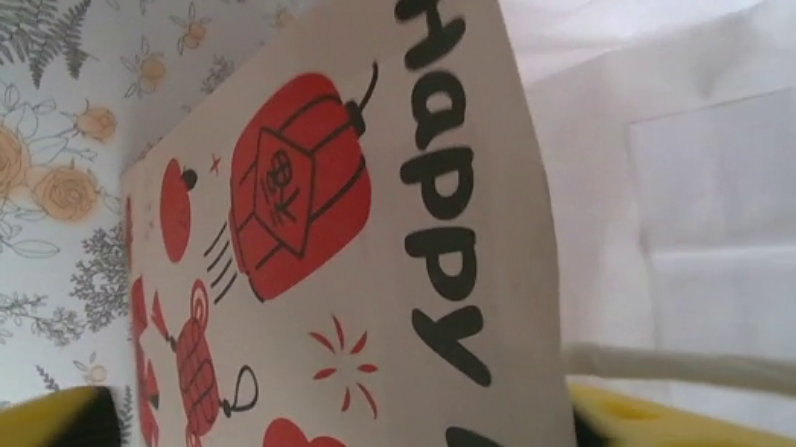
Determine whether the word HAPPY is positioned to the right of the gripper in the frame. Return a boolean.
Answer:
True
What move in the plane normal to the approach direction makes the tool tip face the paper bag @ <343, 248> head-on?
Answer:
Right by 0.1 in, up by 0.7 in.
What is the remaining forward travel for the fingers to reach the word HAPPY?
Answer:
0.4 in.
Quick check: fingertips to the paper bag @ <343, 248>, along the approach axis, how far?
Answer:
0.8 in.
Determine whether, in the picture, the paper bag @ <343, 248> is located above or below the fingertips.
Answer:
Above.
